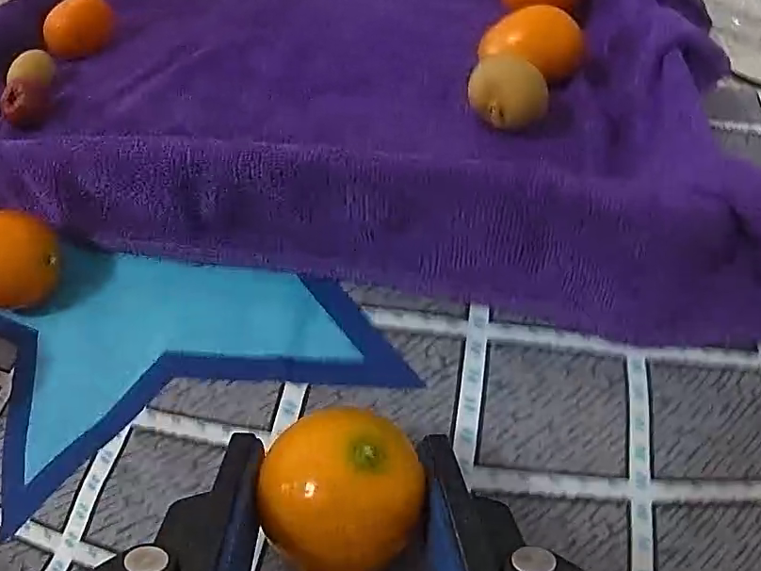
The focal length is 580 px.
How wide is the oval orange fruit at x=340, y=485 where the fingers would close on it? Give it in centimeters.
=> 3.1 cm.
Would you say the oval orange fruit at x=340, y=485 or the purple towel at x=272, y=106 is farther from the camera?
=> The purple towel.
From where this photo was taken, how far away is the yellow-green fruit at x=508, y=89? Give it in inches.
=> 6.8 in.
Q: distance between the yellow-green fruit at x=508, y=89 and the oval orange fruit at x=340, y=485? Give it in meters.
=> 0.138 m.
